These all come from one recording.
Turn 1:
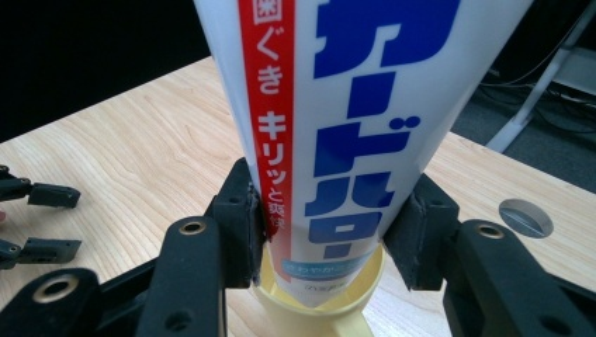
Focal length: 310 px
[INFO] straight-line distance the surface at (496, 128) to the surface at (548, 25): 20.4 inches
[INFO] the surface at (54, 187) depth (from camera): 12.2 inches
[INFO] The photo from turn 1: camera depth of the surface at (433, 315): 9.8 inches
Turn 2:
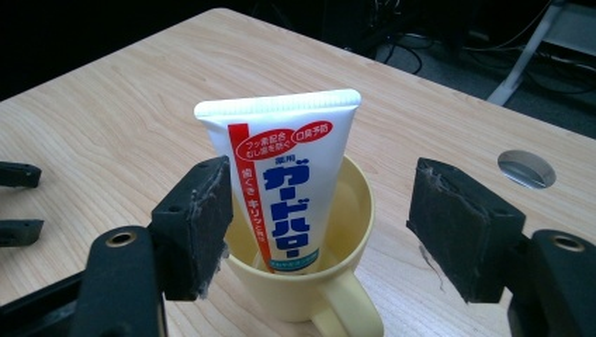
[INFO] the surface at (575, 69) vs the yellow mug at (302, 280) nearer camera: the yellow mug at (302, 280)
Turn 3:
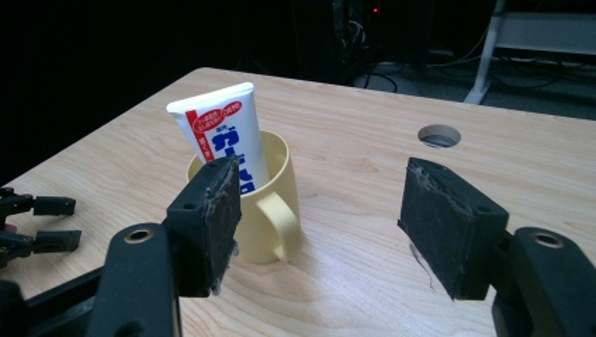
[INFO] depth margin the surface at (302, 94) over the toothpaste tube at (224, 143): 11.7 inches
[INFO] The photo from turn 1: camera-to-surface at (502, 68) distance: 67.6 inches
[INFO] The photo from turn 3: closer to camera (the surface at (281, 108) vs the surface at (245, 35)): the surface at (281, 108)
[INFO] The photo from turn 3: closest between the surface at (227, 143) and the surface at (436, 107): the surface at (227, 143)
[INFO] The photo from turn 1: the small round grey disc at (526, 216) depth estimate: 12.9 inches
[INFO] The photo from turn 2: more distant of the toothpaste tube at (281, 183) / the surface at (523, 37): the surface at (523, 37)
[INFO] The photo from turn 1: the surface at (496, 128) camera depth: 58.7 inches
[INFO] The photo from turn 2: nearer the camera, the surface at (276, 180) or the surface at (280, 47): the surface at (276, 180)
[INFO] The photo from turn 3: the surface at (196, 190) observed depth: 3.2 inches
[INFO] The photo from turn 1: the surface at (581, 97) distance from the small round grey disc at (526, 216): 72.4 inches
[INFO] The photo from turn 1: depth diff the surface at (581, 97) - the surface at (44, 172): 48.6 inches
